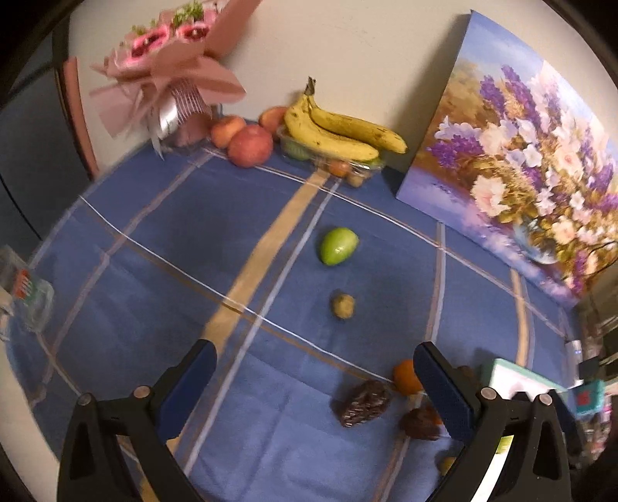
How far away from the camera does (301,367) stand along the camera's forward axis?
21.9cm

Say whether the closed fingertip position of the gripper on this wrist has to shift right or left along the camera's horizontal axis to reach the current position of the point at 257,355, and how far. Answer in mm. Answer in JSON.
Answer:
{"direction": "left", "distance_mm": 53}

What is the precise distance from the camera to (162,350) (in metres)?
0.20

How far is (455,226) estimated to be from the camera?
36.3 centimetres

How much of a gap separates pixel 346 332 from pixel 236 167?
309 mm

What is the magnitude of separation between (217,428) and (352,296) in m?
0.20

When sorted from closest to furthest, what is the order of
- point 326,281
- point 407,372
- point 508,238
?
point 407,372, point 326,281, point 508,238

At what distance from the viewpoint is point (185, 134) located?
0.33 m

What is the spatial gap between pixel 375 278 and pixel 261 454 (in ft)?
0.77

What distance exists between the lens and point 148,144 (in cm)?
36.7

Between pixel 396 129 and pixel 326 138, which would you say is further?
pixel 396 129

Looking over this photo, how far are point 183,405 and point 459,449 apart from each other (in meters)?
0.30

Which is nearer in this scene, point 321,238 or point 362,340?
point 362,340

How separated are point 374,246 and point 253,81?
0.41m

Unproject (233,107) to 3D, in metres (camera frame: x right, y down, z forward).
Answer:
(-0.177, -0.365, 0.414)

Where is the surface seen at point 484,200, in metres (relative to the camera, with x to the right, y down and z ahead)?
(0.292, -0.119, 0.312)

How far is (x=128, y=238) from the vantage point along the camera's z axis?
0.825 feet

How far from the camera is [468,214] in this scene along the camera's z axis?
1.116 ft

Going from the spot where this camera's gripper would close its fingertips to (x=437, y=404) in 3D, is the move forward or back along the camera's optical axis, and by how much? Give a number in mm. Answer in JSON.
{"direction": "back", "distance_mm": 54}

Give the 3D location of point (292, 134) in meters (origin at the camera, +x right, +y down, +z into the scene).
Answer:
(-0.032, -0.219, 0.332)

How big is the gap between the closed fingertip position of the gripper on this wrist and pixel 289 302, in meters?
0.12

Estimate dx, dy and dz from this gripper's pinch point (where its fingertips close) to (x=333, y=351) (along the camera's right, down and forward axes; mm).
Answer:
(21, 48, 101)

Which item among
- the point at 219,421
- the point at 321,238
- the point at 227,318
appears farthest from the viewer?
the point at 321,238

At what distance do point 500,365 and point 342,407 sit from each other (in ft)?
0.75

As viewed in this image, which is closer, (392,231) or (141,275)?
(141,275)

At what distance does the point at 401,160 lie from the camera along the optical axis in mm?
415

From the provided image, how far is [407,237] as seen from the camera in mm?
331
